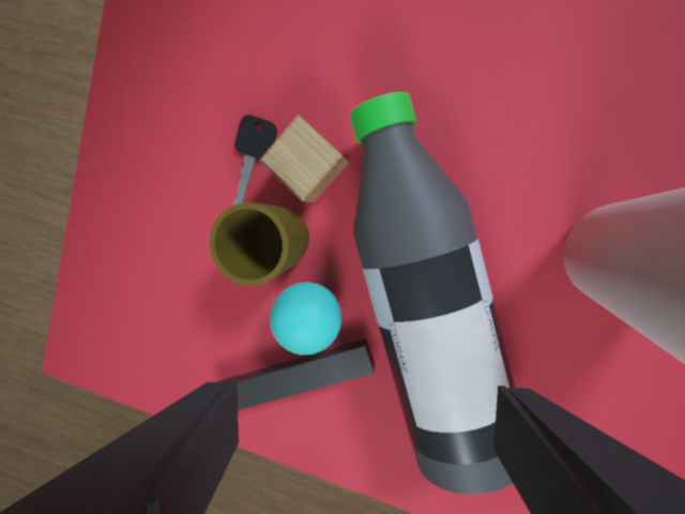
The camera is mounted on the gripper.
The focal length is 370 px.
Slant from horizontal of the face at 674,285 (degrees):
84
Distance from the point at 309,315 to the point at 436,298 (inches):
2.6
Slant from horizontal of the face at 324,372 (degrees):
0
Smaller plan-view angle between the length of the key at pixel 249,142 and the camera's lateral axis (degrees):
71
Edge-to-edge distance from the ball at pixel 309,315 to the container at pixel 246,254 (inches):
0.4
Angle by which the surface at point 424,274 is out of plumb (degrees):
89
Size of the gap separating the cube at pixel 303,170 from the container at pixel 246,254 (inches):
0.4
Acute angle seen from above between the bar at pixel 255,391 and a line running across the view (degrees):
19
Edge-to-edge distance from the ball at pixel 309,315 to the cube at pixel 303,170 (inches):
1.8
